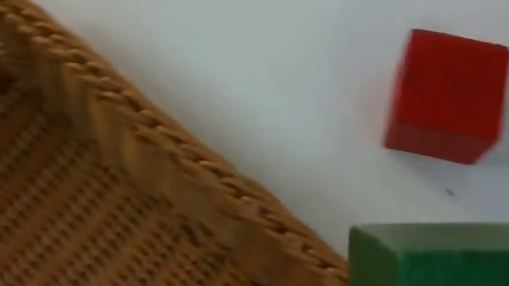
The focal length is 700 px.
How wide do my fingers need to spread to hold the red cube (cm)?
5 cm

